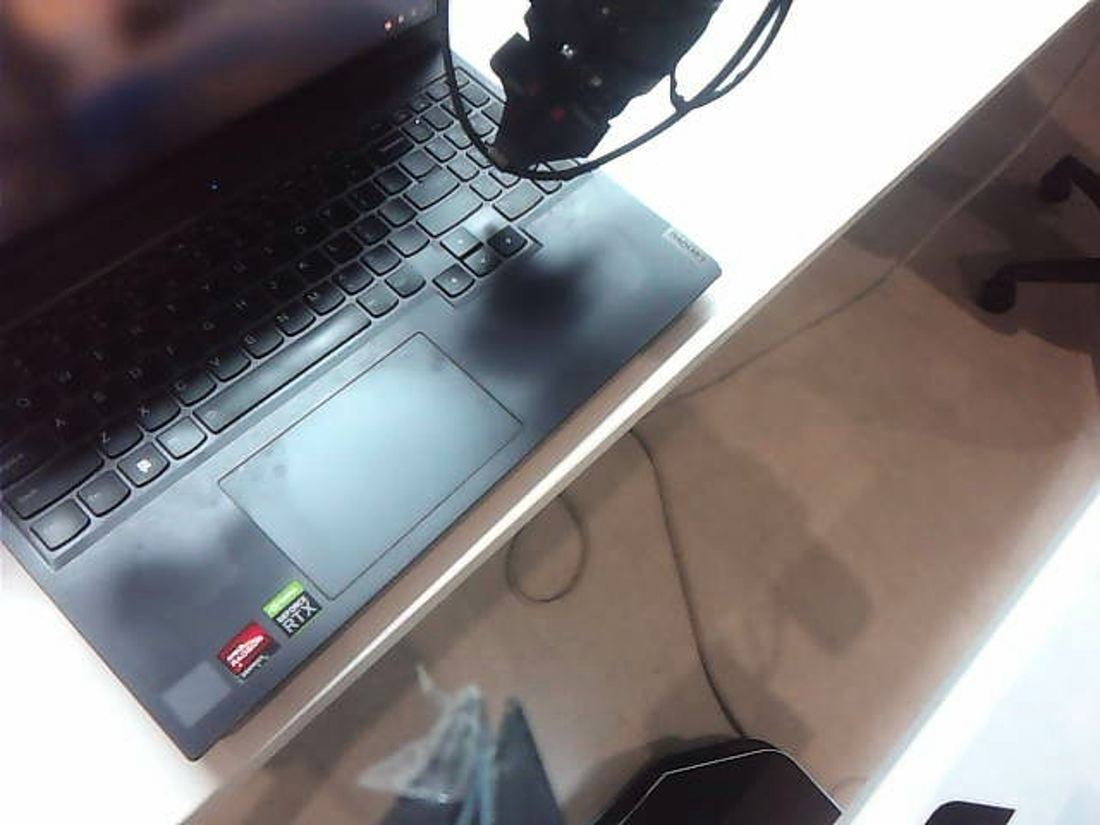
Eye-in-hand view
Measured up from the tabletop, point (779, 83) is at 0 inches.
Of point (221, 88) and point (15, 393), point (221, 88) is higher.
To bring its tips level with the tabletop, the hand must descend 10 inches.
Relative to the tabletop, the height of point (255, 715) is 0 inches.
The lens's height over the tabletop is 14 inches.
